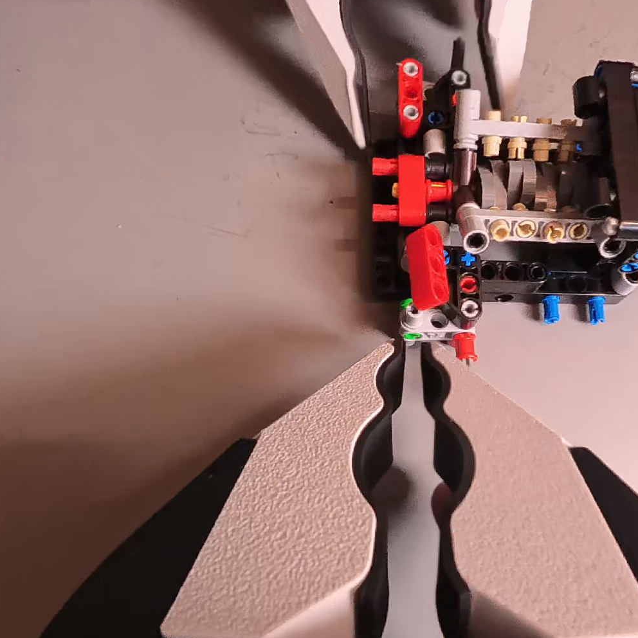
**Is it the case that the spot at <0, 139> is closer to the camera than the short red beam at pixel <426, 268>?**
nope

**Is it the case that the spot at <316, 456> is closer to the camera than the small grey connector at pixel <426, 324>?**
yep

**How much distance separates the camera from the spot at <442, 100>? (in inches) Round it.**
7 inches

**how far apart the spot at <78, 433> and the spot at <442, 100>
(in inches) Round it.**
6 inches

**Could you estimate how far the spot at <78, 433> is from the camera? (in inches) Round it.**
7 inches

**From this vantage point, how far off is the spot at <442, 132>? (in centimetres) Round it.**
17 centimetres

